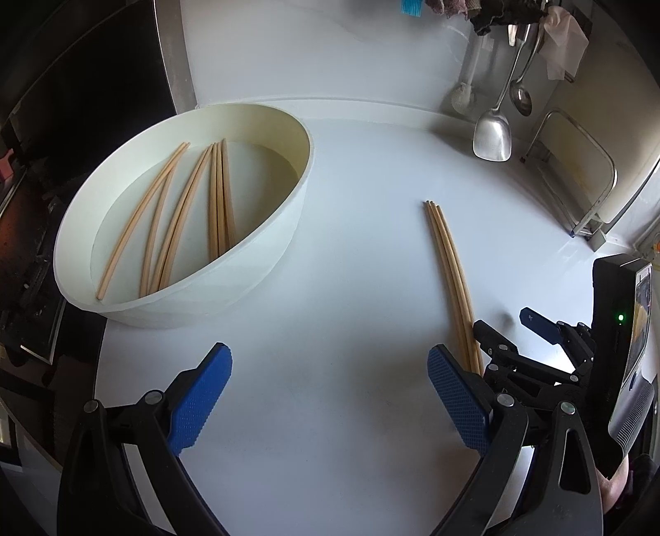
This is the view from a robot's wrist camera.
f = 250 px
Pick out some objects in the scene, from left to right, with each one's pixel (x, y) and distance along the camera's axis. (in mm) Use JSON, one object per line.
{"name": "wooden chopstick", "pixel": [131, 224], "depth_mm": 209}
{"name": "wooden chopstick", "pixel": [145, 275], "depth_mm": 183}
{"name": "wooden chopstick", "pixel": [155, 285], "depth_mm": 178}
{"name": "blue silicone brush", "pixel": [192, 396], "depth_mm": 72}
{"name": "wooden chopstick", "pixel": [194, 180], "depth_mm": 246}
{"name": "wooden chopstick", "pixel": [213, 245], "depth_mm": 202}
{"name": "wooden chopstick", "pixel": [221, 236], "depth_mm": 207}
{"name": "wooden chopstick", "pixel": [230, 226], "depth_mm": 213}
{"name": "wooden chopstick", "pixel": [450, 286], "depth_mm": 225}
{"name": "metal ladle", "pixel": [492, 137], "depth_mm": 318}

